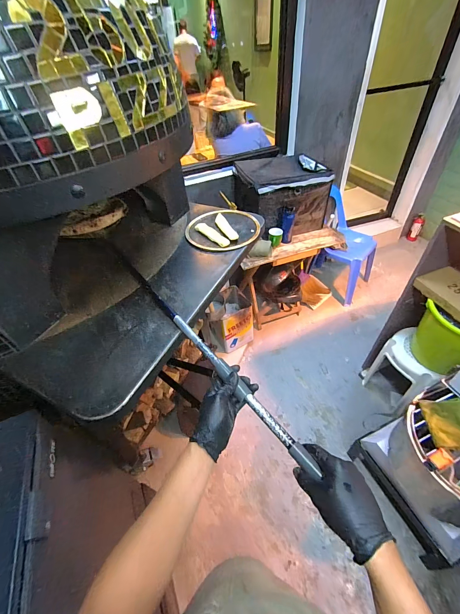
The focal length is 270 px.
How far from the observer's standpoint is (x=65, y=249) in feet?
2.666

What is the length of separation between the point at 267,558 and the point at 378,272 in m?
2.296

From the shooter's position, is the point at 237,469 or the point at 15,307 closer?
the point at 15,307

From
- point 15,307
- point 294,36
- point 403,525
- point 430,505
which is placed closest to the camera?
point 15,307

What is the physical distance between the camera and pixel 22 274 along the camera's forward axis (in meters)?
0.563

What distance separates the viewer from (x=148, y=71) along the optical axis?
474 mm

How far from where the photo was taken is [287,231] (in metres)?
1.605

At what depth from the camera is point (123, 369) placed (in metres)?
0.577

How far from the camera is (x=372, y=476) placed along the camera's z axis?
4.359 feet

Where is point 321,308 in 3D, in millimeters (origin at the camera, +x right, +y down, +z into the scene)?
(724, 10, 2163)

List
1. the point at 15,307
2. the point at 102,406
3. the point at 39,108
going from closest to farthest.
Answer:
the point at 39,108 → the point at 102,406 → the point at 15,307

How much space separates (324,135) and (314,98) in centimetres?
23.0

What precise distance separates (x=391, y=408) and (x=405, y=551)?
629 mm

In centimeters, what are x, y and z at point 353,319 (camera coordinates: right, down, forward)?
(92.7, 9.9, 205.5)

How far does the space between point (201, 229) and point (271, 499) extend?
1.337 meters

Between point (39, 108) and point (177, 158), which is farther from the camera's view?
point (177, 158)

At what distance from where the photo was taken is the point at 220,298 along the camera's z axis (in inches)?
59.88

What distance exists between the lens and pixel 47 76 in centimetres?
37.1

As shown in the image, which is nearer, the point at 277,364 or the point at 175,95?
the point at 175,95

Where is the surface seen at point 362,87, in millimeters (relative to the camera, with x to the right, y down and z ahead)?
(795, -1320, 1648)

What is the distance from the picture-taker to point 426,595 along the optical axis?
1.106 meters

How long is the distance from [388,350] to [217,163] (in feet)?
5.346

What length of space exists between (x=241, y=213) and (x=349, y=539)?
89.2cm
